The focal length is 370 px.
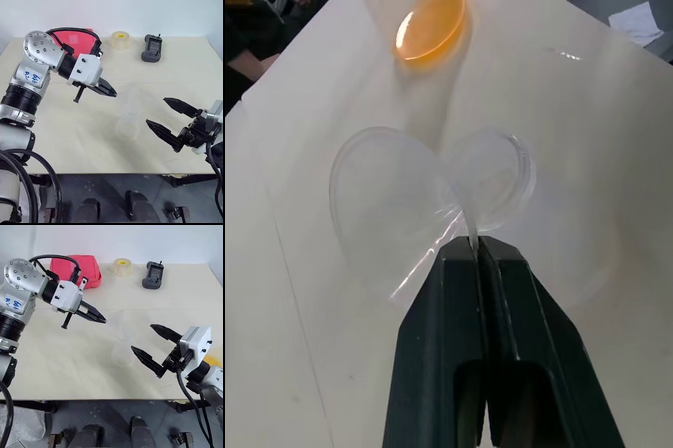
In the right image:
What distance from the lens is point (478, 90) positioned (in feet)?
1.19

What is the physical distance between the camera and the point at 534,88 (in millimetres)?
330

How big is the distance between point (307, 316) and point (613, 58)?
0.37 meters

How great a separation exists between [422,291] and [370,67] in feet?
1.57

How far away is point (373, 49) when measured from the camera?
49.5cm

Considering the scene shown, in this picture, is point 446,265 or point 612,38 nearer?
point 446,265

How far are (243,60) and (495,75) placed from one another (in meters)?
0.85

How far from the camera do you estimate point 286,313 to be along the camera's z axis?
403 mm

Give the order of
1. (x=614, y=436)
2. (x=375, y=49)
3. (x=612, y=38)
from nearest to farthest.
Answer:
1. (x=614, y=436)
2. (x=612, y=38)
3. (x=375, y=49)

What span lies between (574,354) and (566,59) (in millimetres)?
326

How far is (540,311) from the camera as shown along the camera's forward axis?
0.07 meters

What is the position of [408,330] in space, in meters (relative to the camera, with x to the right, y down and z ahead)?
(-0.007, 0.019, 0.066)

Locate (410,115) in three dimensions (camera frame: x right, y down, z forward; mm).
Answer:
(-42, -119, 404)

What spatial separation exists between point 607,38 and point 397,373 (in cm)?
34.4

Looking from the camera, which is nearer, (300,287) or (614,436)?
(614,436)

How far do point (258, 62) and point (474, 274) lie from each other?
1109 millimetres

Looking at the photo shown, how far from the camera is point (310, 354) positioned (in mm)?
358

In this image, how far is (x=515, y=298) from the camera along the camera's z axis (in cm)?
6.6

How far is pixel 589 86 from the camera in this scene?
11.95 inches

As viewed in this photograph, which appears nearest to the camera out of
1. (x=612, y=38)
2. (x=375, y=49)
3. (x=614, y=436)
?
(x=614, y=436)

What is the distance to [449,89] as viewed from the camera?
0.39 meters

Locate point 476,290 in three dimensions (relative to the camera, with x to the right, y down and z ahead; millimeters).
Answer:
(5, 12, 68)

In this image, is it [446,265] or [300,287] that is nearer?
[446,265]
